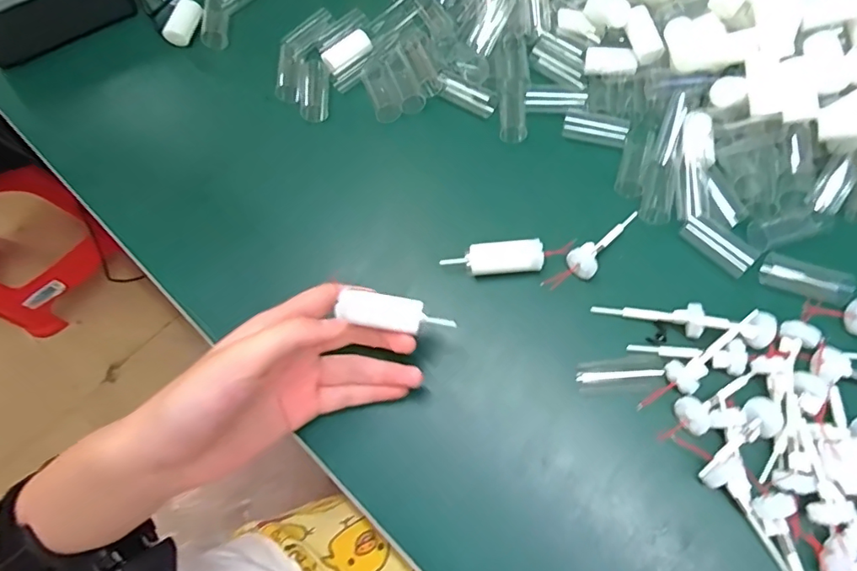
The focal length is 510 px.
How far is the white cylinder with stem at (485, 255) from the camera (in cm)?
34.1
